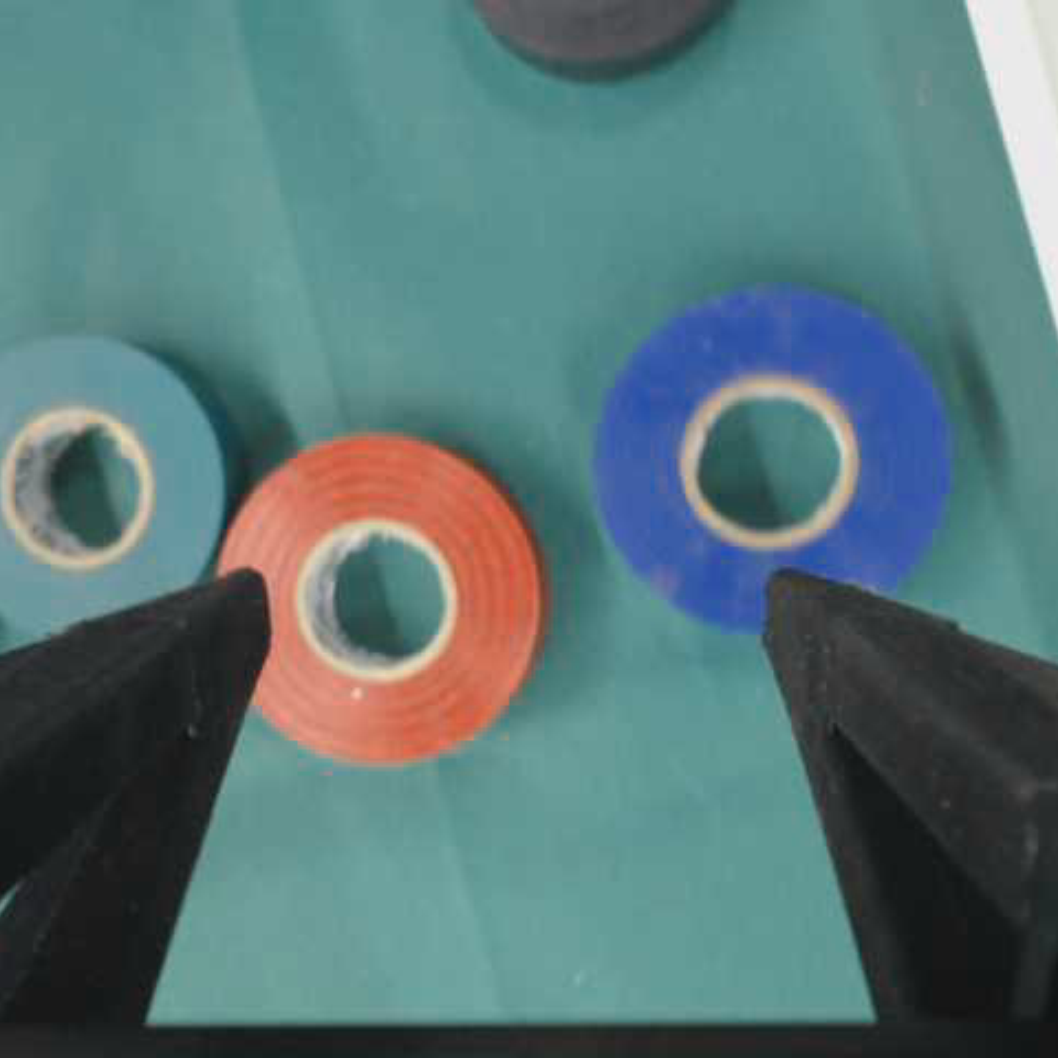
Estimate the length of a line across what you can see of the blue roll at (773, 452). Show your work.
Real size ≈ 7.3 cm
Opposite edges: (602, 506), (939, 401)
Apparent size = √((939 − 602)² + (506 − 401)²) = 353 px
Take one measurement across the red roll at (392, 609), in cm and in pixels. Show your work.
Real size ≈ 7.2 cm
Opposite edges: (346, 439), (432, 754)
Apparent size = √((432 − 346)² + (754 − 439)²) = 327 px
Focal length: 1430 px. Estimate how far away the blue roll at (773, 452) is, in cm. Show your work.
Distance from the camera = focal length × real size ÷ apparent size = 1430 × 7.3 ÷ 353 = 29.6 cm
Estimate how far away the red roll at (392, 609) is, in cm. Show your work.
Distance from the camera = focal length × real size ÷ apparent size = 1430 × 7.2 ÷ 327 = 31.5 cm
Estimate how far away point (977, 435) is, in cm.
30.8
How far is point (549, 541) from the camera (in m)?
0.325
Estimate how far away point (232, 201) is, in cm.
32.9
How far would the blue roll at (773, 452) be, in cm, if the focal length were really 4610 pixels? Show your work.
Distance from the camera = focal length × real size ÷ apparent size = 4610 × 7.3 ÷ 353 = 95.3 cm
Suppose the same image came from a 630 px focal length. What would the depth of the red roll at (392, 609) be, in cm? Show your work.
Distance from the camera = focal length × real size ÷ apparent size = 630 × 7.2 ÷ 327 = 13.9 cm
